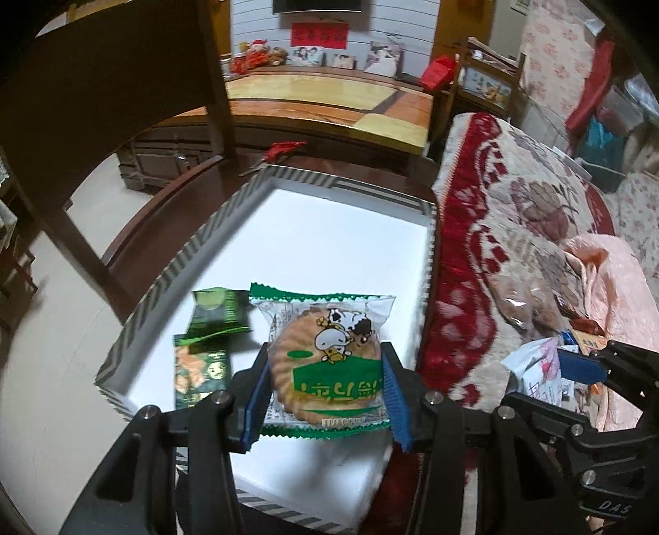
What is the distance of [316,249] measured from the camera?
0.876 feet

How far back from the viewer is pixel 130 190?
1.052 meters

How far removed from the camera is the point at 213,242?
25.3 cm

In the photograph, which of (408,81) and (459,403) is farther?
(408,81)

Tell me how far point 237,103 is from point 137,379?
0.765 metres

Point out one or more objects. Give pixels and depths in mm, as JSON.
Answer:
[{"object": "box", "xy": [198, 243], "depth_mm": 231}, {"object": "biscuit packet", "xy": [328, 362], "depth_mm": 97}]

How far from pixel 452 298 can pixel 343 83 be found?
3.347ft

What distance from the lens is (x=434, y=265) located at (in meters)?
0.266

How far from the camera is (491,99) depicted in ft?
2.844

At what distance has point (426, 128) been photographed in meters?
0.525

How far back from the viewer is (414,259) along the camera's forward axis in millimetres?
264

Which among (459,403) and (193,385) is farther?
(459,403)

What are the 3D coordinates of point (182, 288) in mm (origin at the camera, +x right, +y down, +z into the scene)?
(-142, 4, 223)

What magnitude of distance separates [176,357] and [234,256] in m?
0.123

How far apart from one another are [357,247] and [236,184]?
0.217 m

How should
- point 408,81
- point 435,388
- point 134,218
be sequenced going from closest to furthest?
point 435,388
point 134,218
point 408,81

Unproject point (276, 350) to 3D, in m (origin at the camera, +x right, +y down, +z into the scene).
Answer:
(-0.020, 0.027, 0.099)

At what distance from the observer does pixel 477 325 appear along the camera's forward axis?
0.226m
